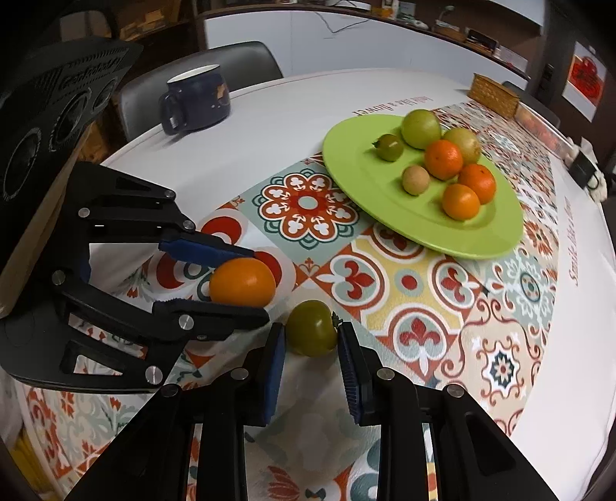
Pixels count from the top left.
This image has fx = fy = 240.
Tell me the distance from the camera to the orange tomato at (x=243, y=287). No need to be exact.

I'd estimate 5 inches.

Please report the distance between the lens and the green plate at (x=385, y=193). No need to be exact.

It's roughly 7 inches from the lens.

Is the distance from the camera to the green tomato at (x=310, y=328) smaller than the distance from the camera to the dark blue mug at (x=198, y=100)?

Yes

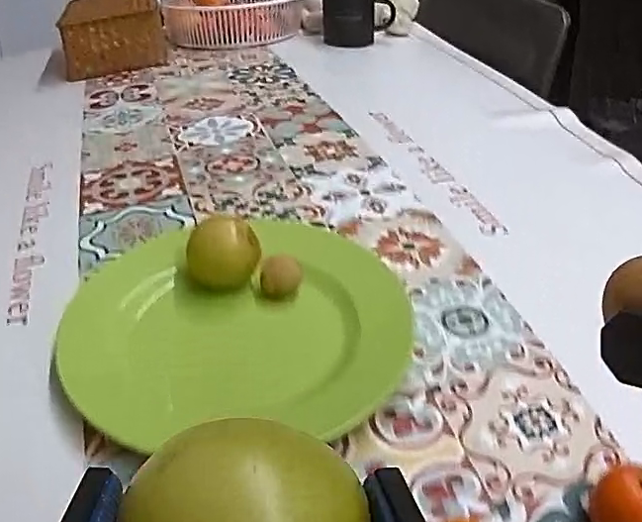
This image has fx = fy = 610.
Tell me the distance from the camera to the point at (x=596, y=75). No need to be exact.

I'd estimate 80 inches.

Please report the distance between the lens and the point at (x=296, y=282). No need to be exact.

It's roughly 15 inches from the lens.

Is the distance from the camera to the point at (x=79, y=357) smaller than the distance from the camera to the point at (x=283, y=43)?

Yes

